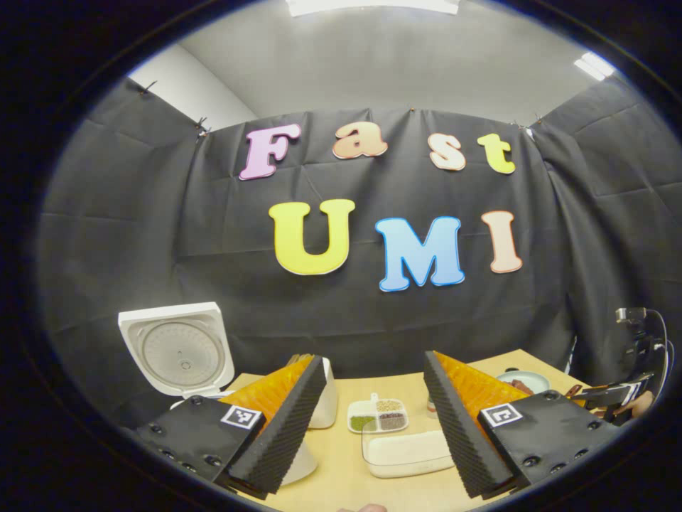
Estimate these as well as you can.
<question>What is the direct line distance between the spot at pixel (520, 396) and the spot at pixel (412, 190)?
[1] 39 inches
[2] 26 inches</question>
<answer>1</answer>
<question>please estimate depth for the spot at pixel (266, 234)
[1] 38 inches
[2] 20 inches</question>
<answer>1</answer>
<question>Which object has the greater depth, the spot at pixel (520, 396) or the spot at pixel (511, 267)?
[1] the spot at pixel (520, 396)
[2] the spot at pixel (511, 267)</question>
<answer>2</answer>
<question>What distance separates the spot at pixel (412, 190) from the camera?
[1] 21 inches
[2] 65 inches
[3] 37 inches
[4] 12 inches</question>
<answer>3</answer>
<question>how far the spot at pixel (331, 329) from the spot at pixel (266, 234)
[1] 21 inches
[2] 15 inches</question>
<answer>1</answer>
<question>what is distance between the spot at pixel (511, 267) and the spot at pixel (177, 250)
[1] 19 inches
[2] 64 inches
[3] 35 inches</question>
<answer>2</answer>
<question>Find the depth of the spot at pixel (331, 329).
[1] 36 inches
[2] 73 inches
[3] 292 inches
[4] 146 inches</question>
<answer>1</answer>
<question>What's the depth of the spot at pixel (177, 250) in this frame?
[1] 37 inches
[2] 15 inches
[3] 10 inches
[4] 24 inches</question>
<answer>1</answer>
